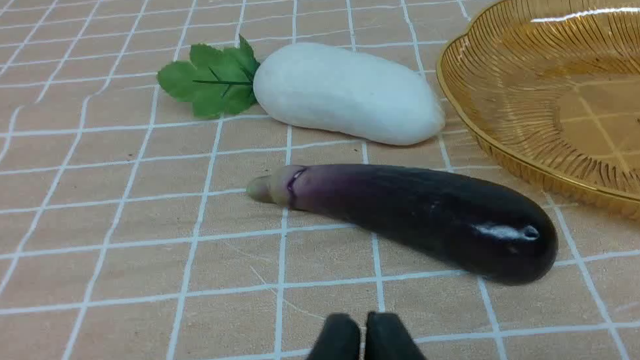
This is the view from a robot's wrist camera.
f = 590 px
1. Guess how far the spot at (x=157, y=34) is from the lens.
Depth: 51.6 centimeters.
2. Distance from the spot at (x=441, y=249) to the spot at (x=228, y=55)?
22.0 centimeters or so.
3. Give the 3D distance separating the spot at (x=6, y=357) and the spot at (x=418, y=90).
I'd say 25.3 centimeters.
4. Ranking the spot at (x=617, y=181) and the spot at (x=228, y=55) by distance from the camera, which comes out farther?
That would be the spot at (x=228, y=55).
